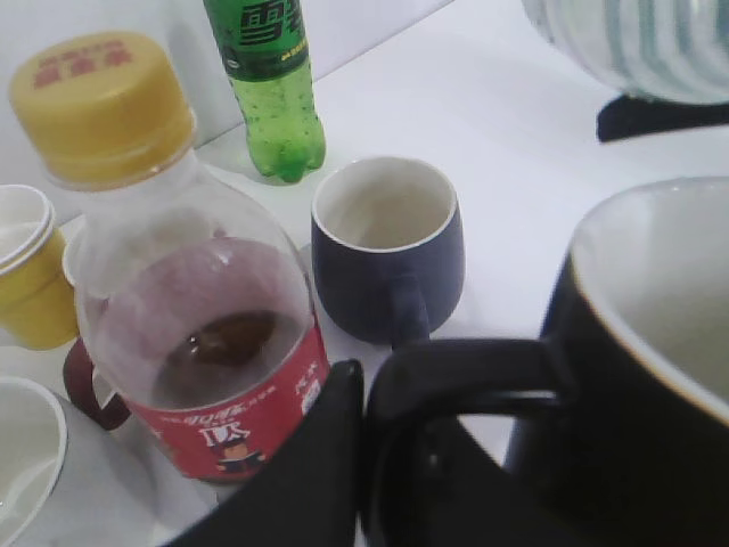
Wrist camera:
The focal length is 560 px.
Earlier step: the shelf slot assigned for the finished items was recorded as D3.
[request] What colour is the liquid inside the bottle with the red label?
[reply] The liquid is dark brown.
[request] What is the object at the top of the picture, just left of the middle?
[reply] It is a green plastic soda bottle.
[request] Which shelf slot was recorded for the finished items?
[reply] The recorded shelf slot was D3.
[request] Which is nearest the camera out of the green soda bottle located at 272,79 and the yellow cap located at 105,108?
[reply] yellow cap
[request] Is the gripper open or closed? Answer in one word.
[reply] Open
